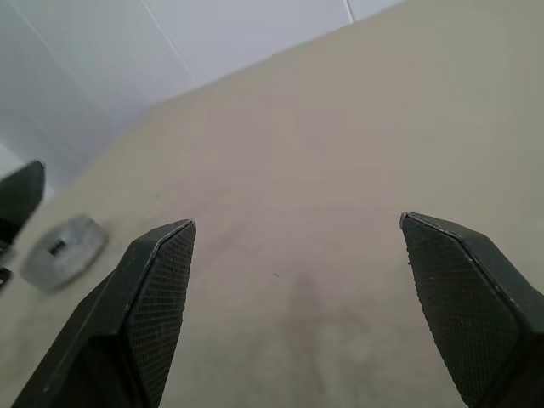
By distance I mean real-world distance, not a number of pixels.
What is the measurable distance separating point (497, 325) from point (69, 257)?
353 mm

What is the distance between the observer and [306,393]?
0.13m

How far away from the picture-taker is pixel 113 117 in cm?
87.9

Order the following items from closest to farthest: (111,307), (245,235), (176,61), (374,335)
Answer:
1. (111,307)
2. (374,335)
3. (245,235)
4. (176,61)

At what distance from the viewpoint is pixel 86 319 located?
0.06 m

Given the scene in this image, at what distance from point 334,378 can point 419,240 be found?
0.246ft

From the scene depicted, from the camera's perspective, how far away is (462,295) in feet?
0.23

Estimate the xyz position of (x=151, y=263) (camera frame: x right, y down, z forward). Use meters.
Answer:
(-0.025, 0.013, 0.070)

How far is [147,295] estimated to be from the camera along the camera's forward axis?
6.6cm

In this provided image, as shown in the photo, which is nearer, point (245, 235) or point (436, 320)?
point (436, 320)

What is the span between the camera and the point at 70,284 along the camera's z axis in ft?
1.09

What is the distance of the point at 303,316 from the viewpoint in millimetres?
164

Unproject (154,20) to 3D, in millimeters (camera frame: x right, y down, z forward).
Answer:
(-236, -377, 678)

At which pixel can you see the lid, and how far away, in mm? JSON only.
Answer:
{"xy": [64, 251], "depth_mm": 322}

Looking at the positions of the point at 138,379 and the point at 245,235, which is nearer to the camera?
the point at 138,379

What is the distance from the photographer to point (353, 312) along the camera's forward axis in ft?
0.50

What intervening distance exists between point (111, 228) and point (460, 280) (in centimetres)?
38.3

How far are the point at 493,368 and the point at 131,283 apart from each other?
0.07 metres
